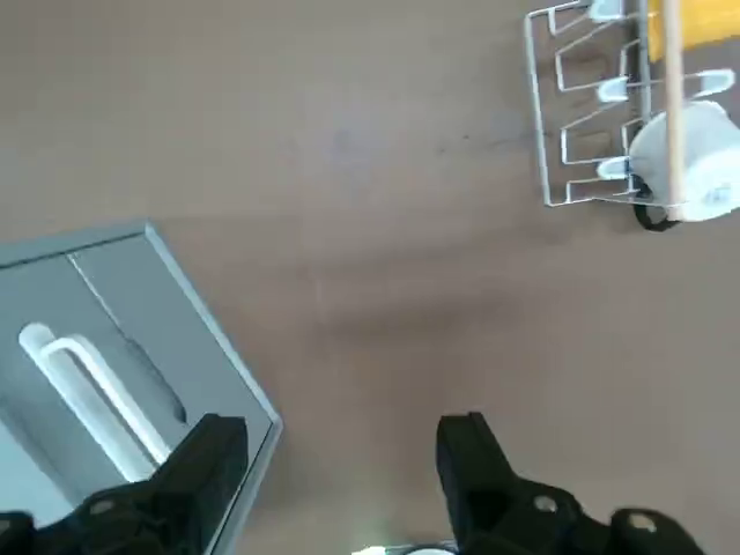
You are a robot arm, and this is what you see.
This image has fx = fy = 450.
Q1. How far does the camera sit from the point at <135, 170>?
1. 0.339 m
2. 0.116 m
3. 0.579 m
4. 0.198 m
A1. 3

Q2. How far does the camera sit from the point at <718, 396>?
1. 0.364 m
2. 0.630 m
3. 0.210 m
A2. 2

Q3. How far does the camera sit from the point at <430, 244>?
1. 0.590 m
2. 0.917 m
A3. 1

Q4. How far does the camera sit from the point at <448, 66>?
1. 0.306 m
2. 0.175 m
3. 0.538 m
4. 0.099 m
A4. 3

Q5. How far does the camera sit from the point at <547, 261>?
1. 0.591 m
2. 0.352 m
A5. 1

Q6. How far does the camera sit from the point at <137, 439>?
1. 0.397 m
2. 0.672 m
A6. 1

